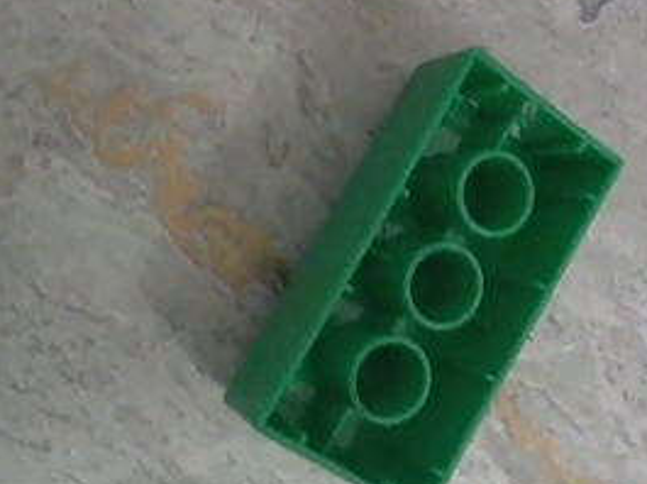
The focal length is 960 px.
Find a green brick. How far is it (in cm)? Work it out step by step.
Pixel: (379, 360)
Opposite edges: (322, 463), (529, 91)
Apparent size = √((529 - 322)² + (463 - 91)²) = 426 px
Actual size ≈ 6.4 cm
Distance from the camera = focal length × actual size / apparent size = 960 × 6.4 / 426 = 14.4 cm
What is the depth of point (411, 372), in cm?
14.3
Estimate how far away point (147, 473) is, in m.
0.15
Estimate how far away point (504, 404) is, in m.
0.17
